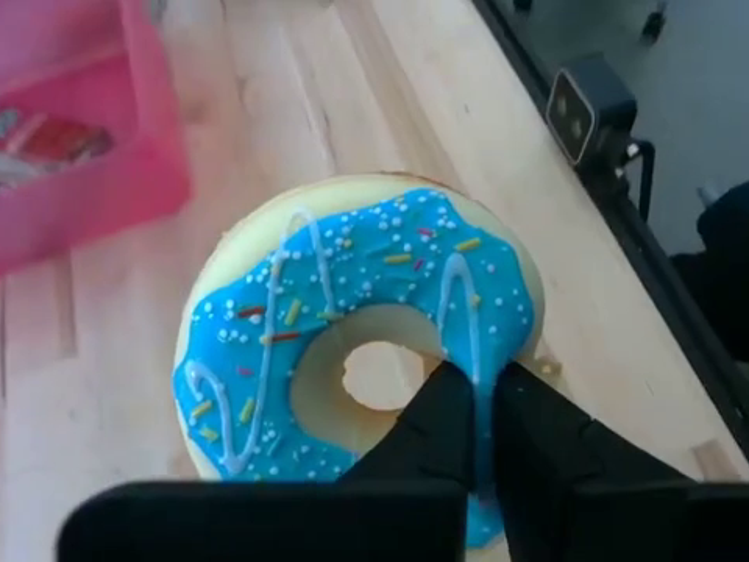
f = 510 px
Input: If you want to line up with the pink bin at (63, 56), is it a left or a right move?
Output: Left.
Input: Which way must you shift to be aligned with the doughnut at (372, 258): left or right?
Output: Left.
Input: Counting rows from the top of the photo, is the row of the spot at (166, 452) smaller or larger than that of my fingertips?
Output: Larger.
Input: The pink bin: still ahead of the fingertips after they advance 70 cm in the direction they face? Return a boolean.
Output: False
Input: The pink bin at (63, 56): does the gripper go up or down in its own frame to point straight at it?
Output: Up.
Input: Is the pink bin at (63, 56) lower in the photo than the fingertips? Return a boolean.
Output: False.
